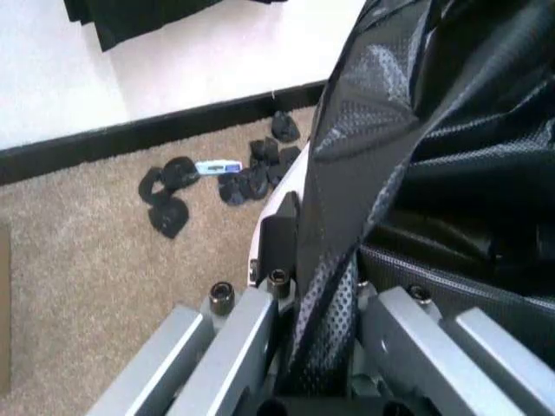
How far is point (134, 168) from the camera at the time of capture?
0.532 meters

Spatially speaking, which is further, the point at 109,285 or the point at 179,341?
the point at 109,285

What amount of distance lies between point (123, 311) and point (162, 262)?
7.9cm

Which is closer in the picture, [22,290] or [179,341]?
[179,341]

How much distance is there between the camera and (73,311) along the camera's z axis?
402 millimetres

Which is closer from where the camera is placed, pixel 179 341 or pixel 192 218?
pixel 179 341

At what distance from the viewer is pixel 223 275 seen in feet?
1.560

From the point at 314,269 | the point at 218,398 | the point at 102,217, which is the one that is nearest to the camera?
the point at 218,398

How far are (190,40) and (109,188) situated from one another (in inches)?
9.62

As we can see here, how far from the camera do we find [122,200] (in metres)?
0.499

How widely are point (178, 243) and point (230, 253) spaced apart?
0.090 metres

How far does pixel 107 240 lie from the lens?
18.13 inches

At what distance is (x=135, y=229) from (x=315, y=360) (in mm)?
470

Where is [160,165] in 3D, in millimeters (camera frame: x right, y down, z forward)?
(-224, -63, 548)

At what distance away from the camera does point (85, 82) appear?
43.6cm

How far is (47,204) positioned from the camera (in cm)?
46.6

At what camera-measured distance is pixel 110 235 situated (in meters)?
0.466

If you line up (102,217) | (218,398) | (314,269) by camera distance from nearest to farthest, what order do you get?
1. (218,398)
2. (314,269)
3. (102,217)

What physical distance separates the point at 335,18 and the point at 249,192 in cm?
33.0

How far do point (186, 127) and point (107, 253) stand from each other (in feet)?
0.778

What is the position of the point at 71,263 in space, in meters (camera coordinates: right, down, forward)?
(-0.316, 0.064, 0.432)

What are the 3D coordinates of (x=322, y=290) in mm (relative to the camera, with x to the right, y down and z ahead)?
(14, 18, 82)

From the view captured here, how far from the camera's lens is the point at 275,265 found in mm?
103
